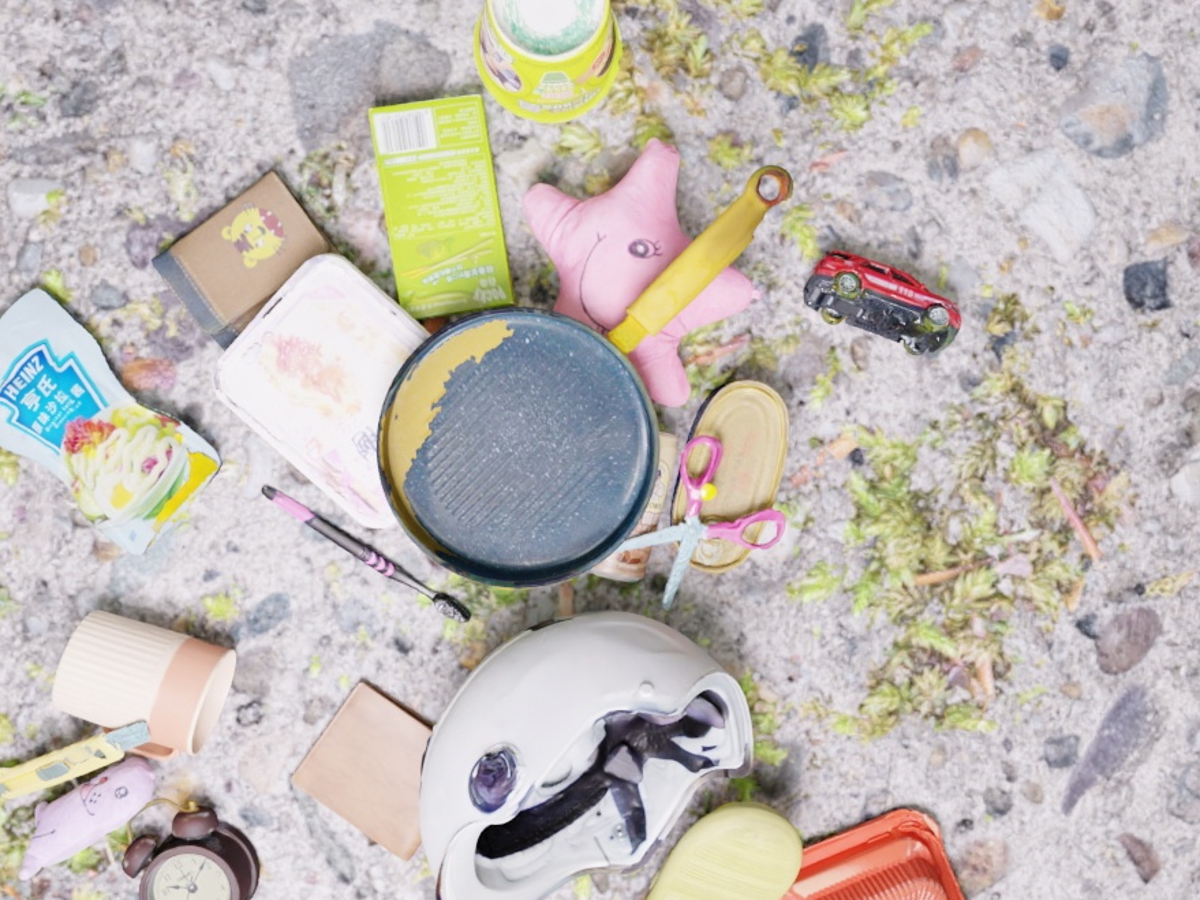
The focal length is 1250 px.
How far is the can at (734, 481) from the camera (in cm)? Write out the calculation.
Edge pixels: (751, 380), (709, 573)
Physical size ≈ 15.1 cm
Apparent size = √((751 - 709)² + (573 - 380)²) = 198 px
Depth = focal length · physical size / apparent size = 1250 · 15.1 / 198 = 95.3 cm
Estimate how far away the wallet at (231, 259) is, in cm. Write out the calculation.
Edge pixels: (184, 306), (307, 213)
Physical size ≈ 11.4 cm
Apparent size = √((307 - 184)² + (306 - 213)²) = 154 px
Depth = focal length · physical size / apparent size = 1250 · 11.4 / 154 = 92.5 cm
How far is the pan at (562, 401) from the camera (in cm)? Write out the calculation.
Edge pixels: (759, 168), (759, 549)
Physical size ≈ 26.3 cm
Apparent size = 549 - 168 = 381 px
Depth = focal length · physical size / apparent size = 1250 · 26.3 / 381 = 86.3 cm
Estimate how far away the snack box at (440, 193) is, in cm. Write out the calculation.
Edge pixels: (421, 101), (456, 315)
Physical size ≈ 16.2 cm
Apparent size = √((456 - 421)² + (315 - 101)²) = 217 px
Depth = focal length · physical size / apparent size = 1250 · 16.2 / 217 = 93.3 cm
